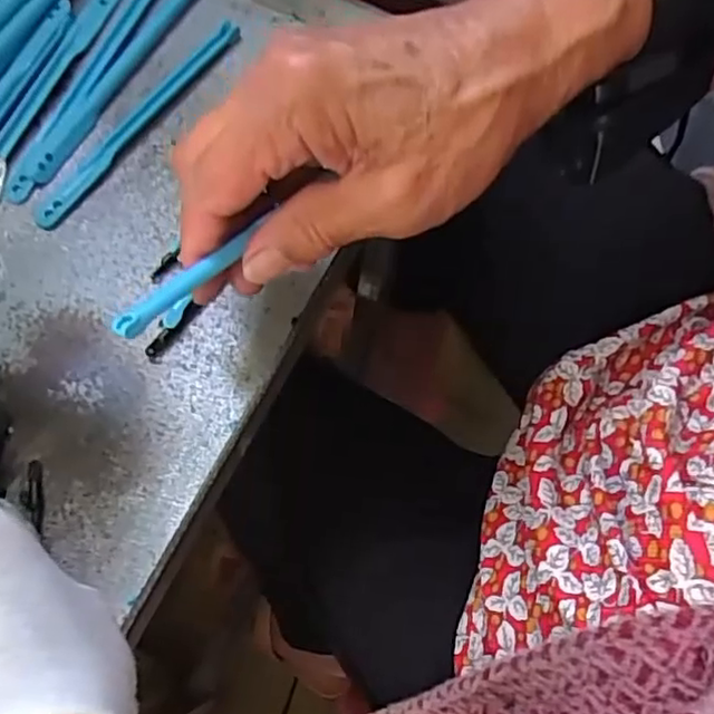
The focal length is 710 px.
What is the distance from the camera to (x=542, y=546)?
30.3 centimetres

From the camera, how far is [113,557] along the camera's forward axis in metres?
0.28

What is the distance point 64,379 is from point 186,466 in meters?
0.07

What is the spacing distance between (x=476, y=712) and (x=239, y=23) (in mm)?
362

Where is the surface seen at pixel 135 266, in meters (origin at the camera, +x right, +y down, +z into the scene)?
(-0.103, -0.041, 0.330)

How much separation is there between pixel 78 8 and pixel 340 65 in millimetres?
223

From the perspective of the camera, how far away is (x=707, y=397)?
30.0 cm

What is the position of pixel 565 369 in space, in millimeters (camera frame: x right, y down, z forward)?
(101, 8, 351)

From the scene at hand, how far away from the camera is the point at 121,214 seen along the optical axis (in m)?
0.34

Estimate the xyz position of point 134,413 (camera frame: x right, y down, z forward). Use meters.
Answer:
(-0.098, 0.026, 0.303)

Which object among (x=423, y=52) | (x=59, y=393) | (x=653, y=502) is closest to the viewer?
(x=423, y=52)

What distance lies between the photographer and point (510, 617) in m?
0.32

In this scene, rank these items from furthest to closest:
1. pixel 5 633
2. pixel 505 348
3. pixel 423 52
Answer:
pixel 505 348
pixel 423 52
pixel 5 633

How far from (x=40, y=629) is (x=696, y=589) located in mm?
216

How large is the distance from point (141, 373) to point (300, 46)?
0.15 m

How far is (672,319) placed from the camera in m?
0.37

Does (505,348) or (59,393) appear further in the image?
(505,348)

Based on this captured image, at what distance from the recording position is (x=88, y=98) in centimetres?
36.5

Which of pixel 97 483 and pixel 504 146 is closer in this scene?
pixel 504 146

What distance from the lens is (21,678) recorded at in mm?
171

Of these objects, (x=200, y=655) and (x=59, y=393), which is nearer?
(x=59, y=393)

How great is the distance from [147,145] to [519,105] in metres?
0.20

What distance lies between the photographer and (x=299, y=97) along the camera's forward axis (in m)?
0.23
